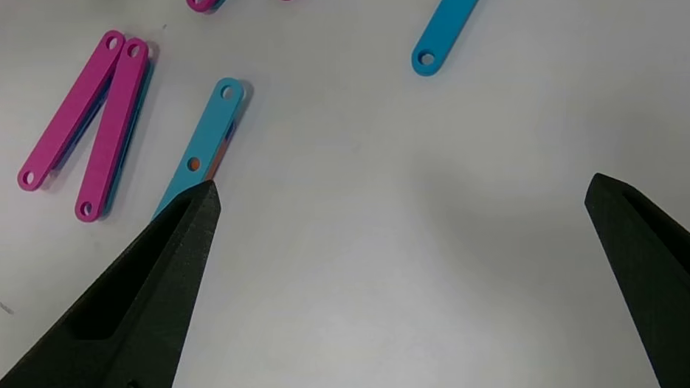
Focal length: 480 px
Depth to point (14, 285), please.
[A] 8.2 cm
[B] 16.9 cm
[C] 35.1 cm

[C]

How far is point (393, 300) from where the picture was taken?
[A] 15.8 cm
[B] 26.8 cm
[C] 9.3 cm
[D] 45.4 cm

[B]

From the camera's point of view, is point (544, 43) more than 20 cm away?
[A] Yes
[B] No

[A]

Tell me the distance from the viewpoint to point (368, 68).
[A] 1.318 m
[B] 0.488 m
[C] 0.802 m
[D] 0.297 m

[D]

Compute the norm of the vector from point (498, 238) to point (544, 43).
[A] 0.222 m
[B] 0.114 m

[B]

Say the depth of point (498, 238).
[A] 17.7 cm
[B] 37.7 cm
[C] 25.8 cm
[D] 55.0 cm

[C]

